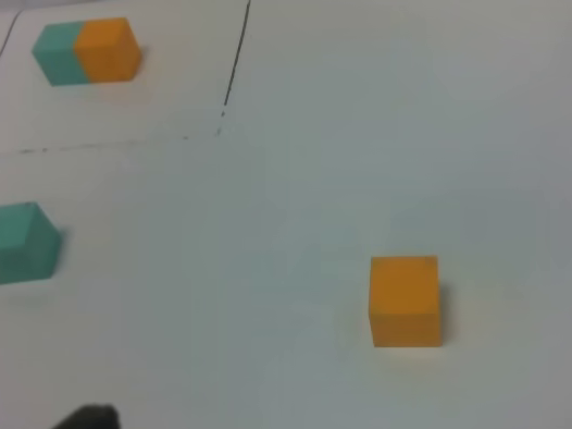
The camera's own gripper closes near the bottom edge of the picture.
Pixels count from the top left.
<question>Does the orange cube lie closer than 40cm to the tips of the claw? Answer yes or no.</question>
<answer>yes</answer>
